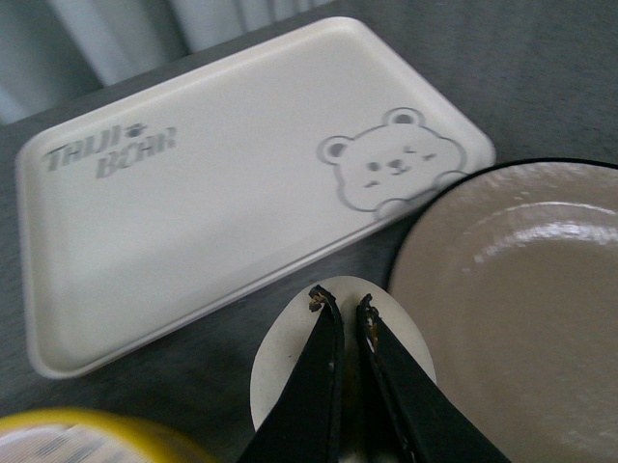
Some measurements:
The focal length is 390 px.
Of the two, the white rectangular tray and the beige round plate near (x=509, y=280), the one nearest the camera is the beige round plate.
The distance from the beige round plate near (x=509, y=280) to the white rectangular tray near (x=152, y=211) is 282 millimetres.
